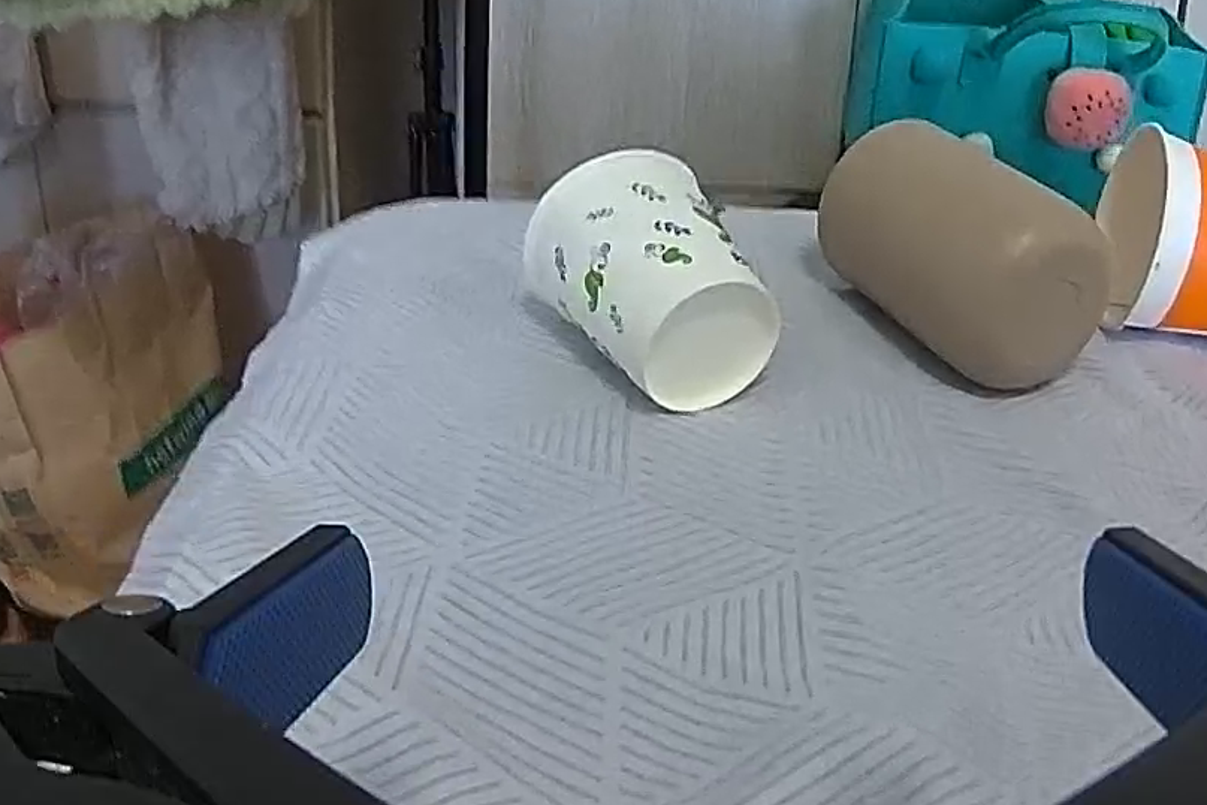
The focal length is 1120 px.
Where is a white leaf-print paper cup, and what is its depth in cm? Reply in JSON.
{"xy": [648, 298], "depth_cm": 35.3}
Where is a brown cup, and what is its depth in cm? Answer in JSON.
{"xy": [960, 274], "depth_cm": 38.2}
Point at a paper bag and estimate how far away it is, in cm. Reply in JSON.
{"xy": [74, 400], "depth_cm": 83.9}
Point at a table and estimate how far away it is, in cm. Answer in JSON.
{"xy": [851, 626], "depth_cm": 28.2}
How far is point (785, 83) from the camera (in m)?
1.033
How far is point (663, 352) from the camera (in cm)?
35.4
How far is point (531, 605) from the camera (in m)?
0.278
